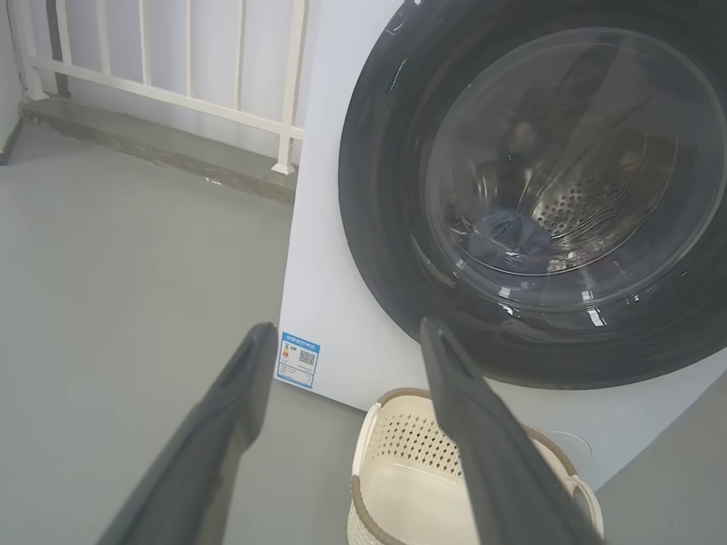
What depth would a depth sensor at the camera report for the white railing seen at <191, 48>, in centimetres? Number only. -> 125.6
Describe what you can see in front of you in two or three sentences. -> A white front-loading washing machine with a large round dark-rimmed door stands on a plain grey floor, with a cream basket in front of it. A white railing runs along a low ledge in the background. Two dark gripper fingers reach in from the bottom of the view.
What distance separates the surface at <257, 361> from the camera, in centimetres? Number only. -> 8.8
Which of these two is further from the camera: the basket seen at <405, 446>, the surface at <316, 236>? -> basket seen at <405, 446>
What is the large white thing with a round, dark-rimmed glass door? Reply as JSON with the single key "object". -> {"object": "washing machine"}
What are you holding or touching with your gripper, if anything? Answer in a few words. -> Nothing; the gripper is empty.
